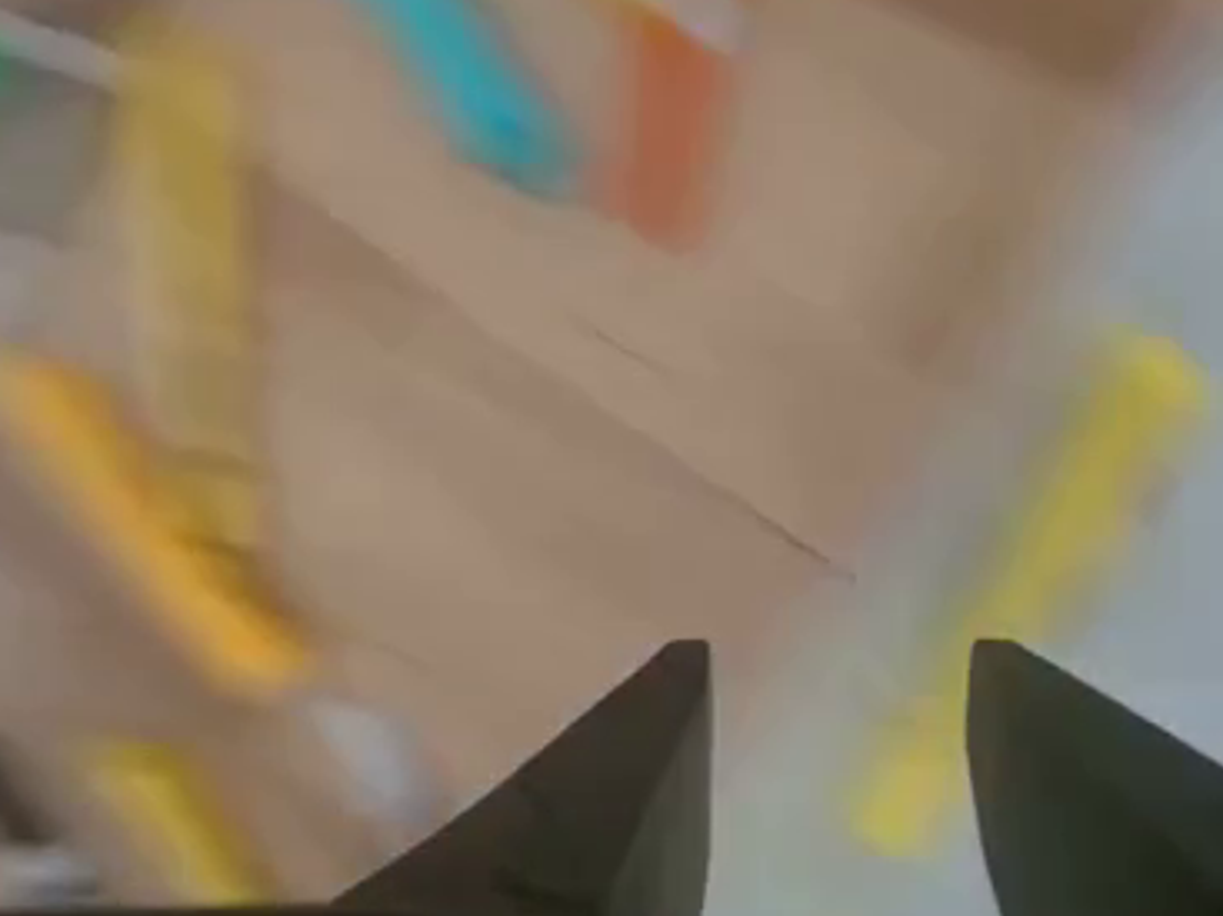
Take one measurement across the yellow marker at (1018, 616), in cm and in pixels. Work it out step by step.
Physical size ≈ 13.2 cm
Opposite edges: (882, 850), (1176, 347)
Size in pixels = √((1176 − 882)² + (850 − 347)²) = 583 px
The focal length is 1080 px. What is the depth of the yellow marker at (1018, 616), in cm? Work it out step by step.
Distance from the camera = focal length × physical size / size in pixels = 1080 × 13.2 / 583 = 24.5 cm
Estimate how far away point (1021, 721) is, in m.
0.089
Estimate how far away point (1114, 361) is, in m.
0.236
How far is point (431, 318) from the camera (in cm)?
28.6
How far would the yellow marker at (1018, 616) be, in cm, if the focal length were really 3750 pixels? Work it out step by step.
Distance from the camera = focal length × physical size / size in pixels = 3750 × 13.2 / 583 = 84.9 cm
